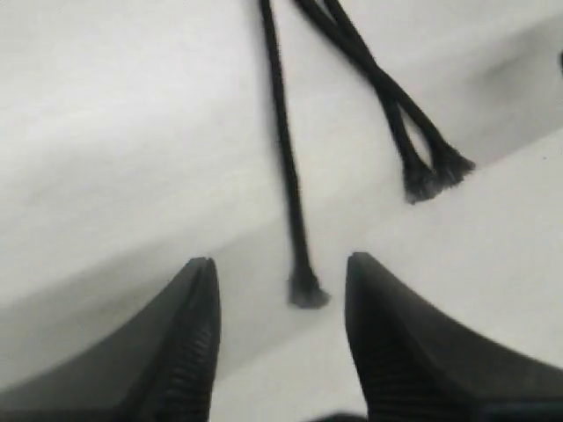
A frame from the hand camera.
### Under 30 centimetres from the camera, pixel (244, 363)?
Yes

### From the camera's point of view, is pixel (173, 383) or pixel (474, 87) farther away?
Pixel (474, 87)

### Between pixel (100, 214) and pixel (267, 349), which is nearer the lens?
Pixel (100, 214)

